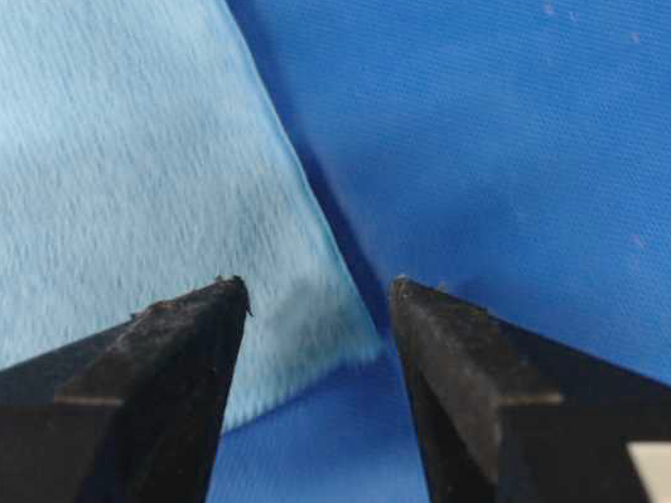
From this vantage point, how far off is the spot at pixel (x=484, y=391)?
9.6 centimetres.
What is the depth value of the spot at pixel (x=67, y=409)?
8.4 centimetres.
Seen from the camera, which is farther off, the spot at pixel (x=366, y=392) or the spot at pixel (x=58, y=470)?
The spot at pixel (x=366, y=392).
Which one is more in the foreground, the spot at pixel (x=151, y=398) or the spot at pixel (x=310, y=64)?
The spot at pixel (x=151, y=398).
Estimate depth: the spot at pixel (x=640, y=281).
17.4 centimetres.
